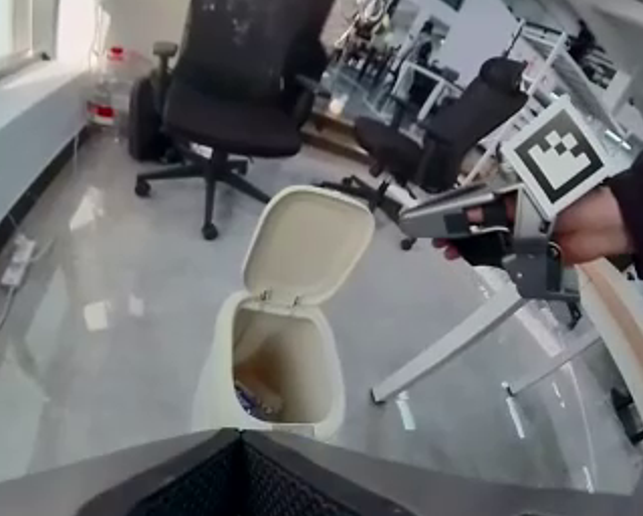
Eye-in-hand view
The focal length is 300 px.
- i need the depth for the bin located at [283, 361]
- 0.653 m
- How much more depth does the spot at pixel [194, 220] have than the spot at pixel [142, 339]?
- 0.443 m
- Depth-wise, how much farther is the spot at pixel [144, 385] than the spot at pixel [508, 194]?
- 0.399 m
- Could you check which is nearer to the camera, the spot at pixel [315, 204] or the spot at pixel [367, 432]?
- the spot at pixel [315, 204]
